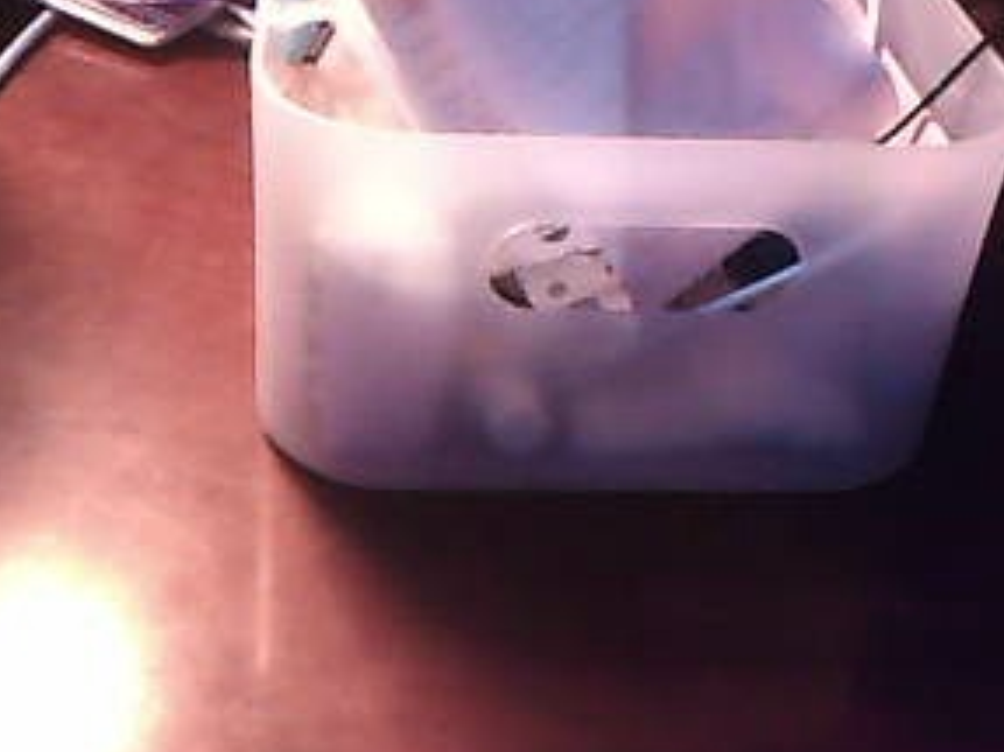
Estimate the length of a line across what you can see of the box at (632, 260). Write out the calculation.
Physical span ~ 14.2 cm
Endpoints: (255, 189), (952, 322)
Span in the image = sqrt((952 - 255)**2 + (322 - 189)**2) = 710 px
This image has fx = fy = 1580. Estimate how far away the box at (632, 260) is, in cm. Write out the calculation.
Distance from the camera = focal length * physical span / span in the image = 1580 * 14.2 / 710 = 31.6 cm
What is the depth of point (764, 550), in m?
0.325
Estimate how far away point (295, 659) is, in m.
0.294
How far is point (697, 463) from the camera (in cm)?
33.2
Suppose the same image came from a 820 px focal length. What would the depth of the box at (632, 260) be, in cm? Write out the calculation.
Distance from the camera = focal length * physical span / span in the image = 820 * 14.2 / 710 = 16.4 cm
